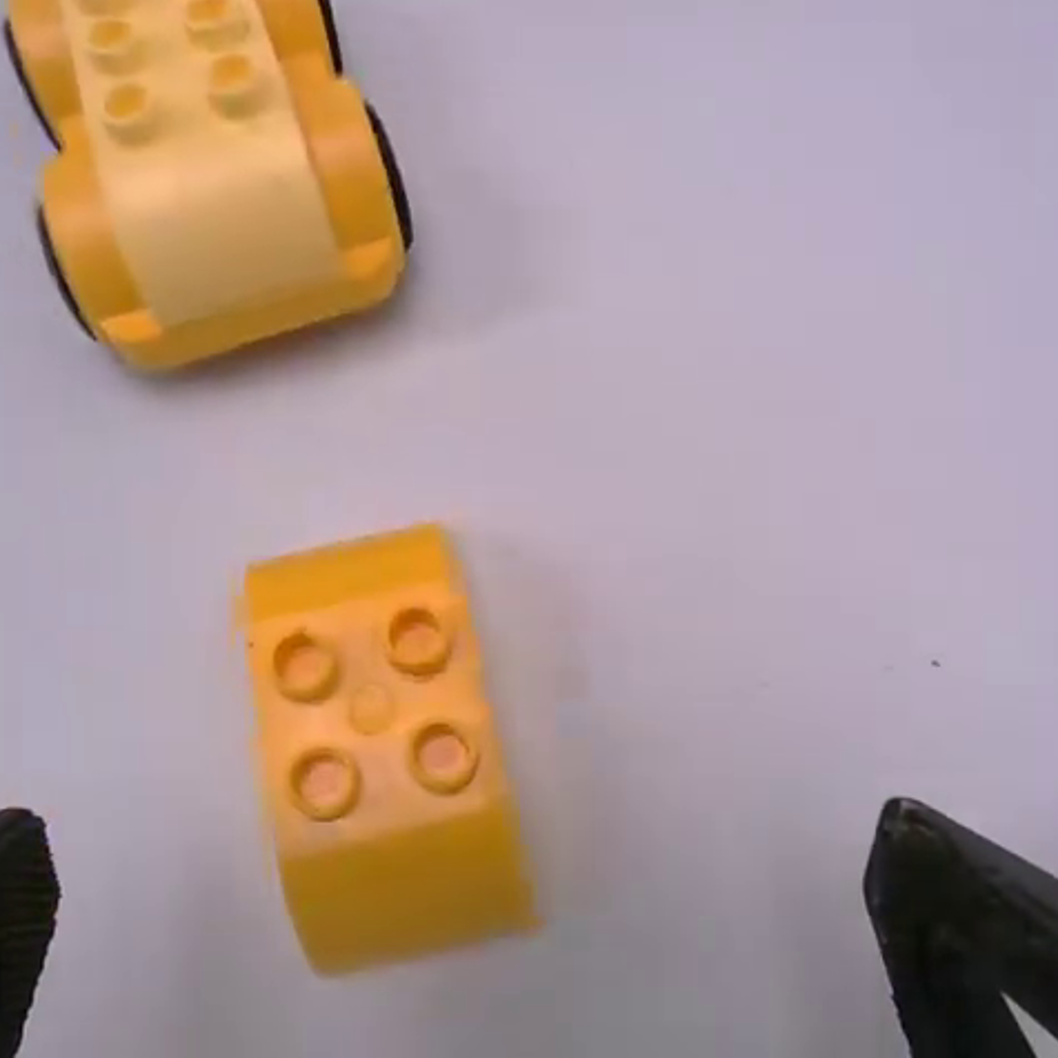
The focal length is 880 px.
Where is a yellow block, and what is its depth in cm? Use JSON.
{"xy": [387, 792], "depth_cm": 11.3}
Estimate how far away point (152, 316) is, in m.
0.144
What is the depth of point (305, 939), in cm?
11.5
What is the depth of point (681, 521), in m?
0.150
